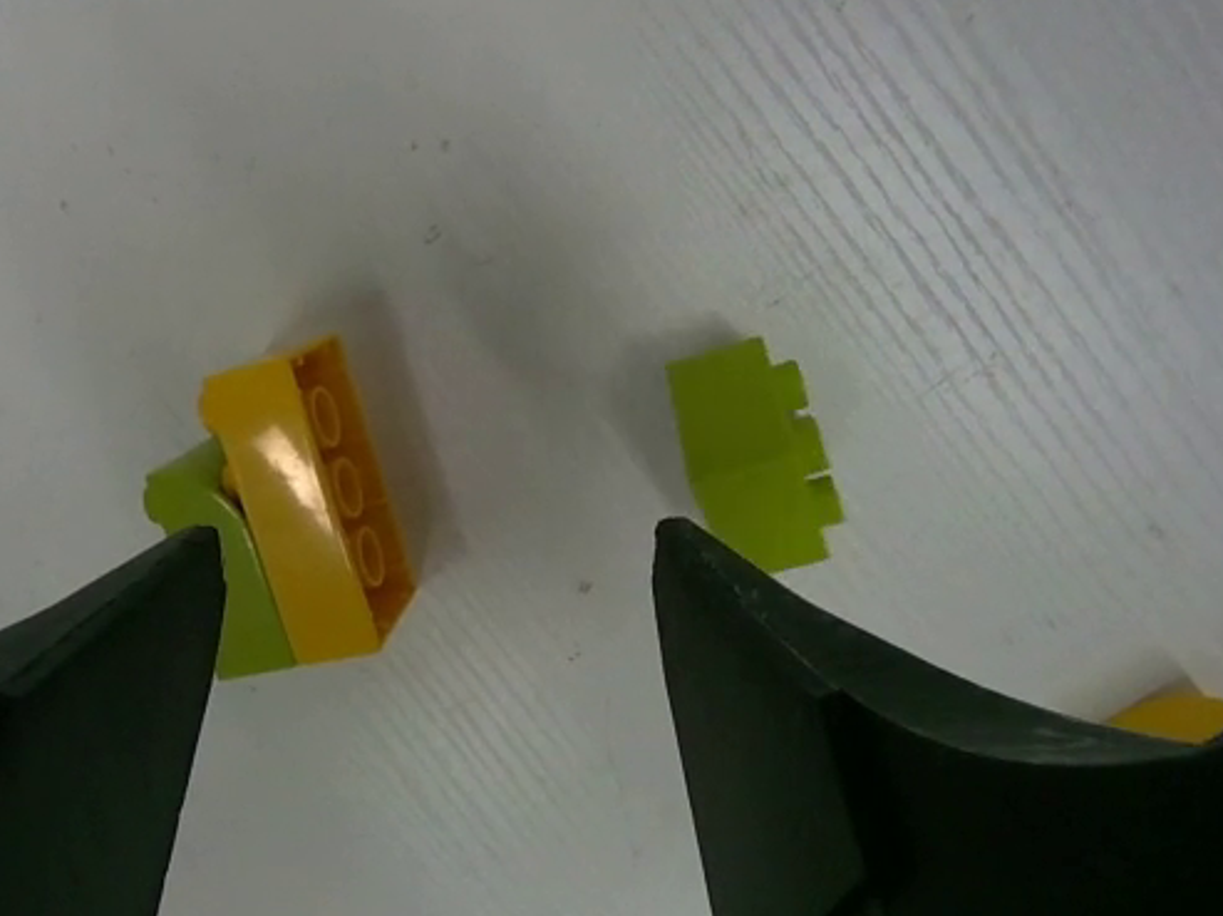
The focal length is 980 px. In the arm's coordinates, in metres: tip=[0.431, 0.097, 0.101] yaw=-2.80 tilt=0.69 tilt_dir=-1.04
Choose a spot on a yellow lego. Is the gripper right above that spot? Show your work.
Yellow lego: at (286, 420)
Where the gripper would land: (497, 439)
Offset right in the picture ≈ -0.038 m
Offset up in the picture ≈ 0.010 m
Picture right, in the arm's axes = (cos(yaw), sin(yaw)) = (cos(-2.80), sin(-2.80)) = (-0.942, -0.335)
Picture up, in the arm's axes = (-sin(yaw), cos(yaw)) = (0.335, -0.942)
Move = offset right * picture right + offset up * picture up = -0.038 * (-0.942, -0.335) + 0.010 * (0.335, -0.942) = (0.039, 0.003) m
Target = tip + move = (0.431, 0.097) + (0.039, 0.003) = (0.470, 0.100) m
Distance to move = sqrt(0.039^2 + 0.003^2) = 0.039 m
Lined up (within 0.02 m)? 0.039 >= 0.02, so no
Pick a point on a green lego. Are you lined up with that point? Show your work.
Green lego: at (750, 440)
Where the gripper would land: (497, 439)
Offset right in the picture ≈ 0.052 m
Offset up in the picture ≈ 0.005 m
Picture right, in the arm's axes = (cos(yaw), sin(yaw)) = (cos(-2.80), sin(-2.80)) = (-0.942, -0.335)
Picture up, in the arm's axes = (-sin(yaw), cos(yaw)) = (0.335, -0.942)
Move = offset right * picture right + offset up * picture up = 0.052 * (-0.942, -0.335) + 0.005 * (0.335, -0.942) = (-0.047, -0.022) m
Target = tip + move = (0.431, 0.097) + (-0.047, -0.022) = (0.384, 0.075) m
Distance to move = sqrt((-0.047)^2 + (-0.022)^2) = 0.052 m
Lined up (within 0.02 m)? 0.052 >= 0.02, so no
